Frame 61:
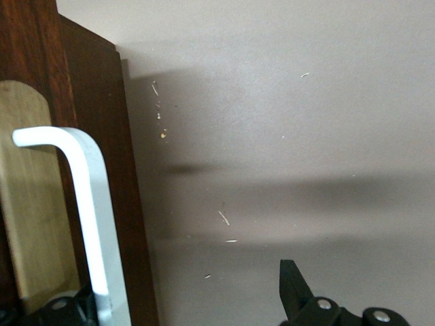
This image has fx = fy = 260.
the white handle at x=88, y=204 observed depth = 10.9 centimeters.
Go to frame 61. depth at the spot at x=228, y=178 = 25.0 centimeters.
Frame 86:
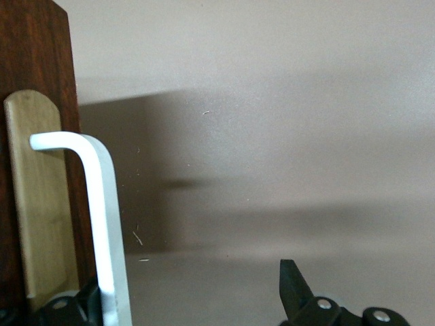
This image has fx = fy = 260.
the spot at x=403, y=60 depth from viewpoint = 23.9 centimeters.
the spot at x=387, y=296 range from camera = 24.9 centimeters.
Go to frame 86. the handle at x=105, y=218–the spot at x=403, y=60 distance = 27.8 centimeters.
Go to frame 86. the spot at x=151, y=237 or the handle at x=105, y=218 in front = The handle at x=105, y=218.
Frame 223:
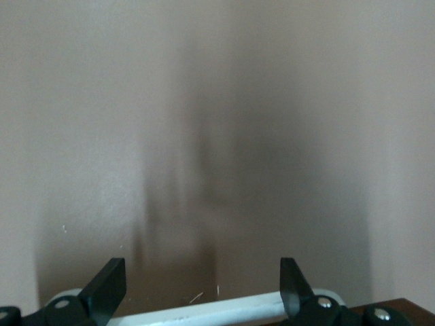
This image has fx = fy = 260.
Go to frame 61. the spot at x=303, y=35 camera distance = 21.9 centimeters.
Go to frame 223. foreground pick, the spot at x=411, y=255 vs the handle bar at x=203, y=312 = The handle bar at x=203, y=312.
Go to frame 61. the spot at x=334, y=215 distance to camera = 23.3 centimeters.
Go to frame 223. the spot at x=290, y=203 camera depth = 29.5 centimeters.
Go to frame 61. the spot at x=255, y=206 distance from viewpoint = 24.8 centimeters.
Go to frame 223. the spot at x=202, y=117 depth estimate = 27.8 centimeters.
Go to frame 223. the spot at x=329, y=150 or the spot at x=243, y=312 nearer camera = The spot at x=243, y=312.
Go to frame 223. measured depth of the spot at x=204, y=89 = 27.8 centimeters.
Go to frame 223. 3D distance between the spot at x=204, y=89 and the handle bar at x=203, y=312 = 21.1 centimeters.
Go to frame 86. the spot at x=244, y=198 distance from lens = 26.3 centimeters.
